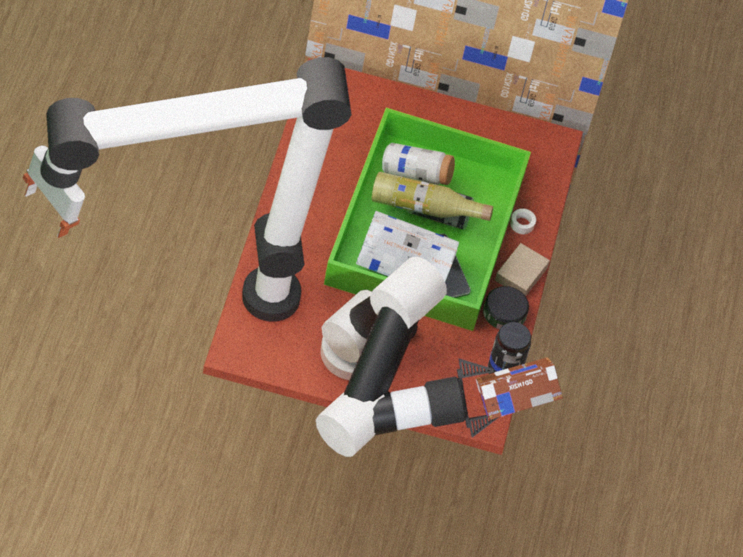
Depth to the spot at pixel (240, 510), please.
5.66 m

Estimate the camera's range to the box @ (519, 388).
4.54 m

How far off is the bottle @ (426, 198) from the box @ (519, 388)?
0.55 m

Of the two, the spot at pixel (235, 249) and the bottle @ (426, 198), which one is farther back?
The spot at pixel (235, 249)

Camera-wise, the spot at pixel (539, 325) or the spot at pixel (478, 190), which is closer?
The spot at pixel (478, 190)

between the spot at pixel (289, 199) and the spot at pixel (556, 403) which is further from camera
The spot at pixel (556, 403)

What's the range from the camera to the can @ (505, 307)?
4.91 m

